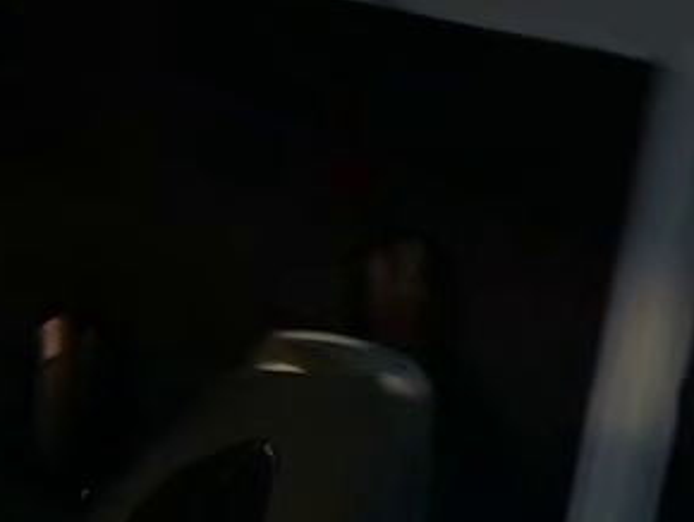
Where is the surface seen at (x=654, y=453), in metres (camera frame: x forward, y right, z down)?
(0.627, 0.208, 0.130)

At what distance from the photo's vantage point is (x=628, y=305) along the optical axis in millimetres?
627

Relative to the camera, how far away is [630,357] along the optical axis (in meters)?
0.628

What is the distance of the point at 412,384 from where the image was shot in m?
0.285

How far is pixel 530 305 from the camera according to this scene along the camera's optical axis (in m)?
0.640

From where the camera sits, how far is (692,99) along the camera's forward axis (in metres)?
0.618

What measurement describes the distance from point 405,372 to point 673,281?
38.7cm

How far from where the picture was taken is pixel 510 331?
0.643m

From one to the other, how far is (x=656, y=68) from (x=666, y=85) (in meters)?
0.013

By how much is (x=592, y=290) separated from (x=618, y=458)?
0.116 meters

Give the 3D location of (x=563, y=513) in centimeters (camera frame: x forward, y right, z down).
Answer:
(64.0, 14.8, 17.3)

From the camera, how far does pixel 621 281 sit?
628mm

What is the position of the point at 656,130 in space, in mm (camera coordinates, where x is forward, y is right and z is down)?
(622, 204, -86)

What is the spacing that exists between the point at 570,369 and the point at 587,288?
2.21 inches

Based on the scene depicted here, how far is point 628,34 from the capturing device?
0.627m

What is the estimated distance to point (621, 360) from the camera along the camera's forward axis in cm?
62.9
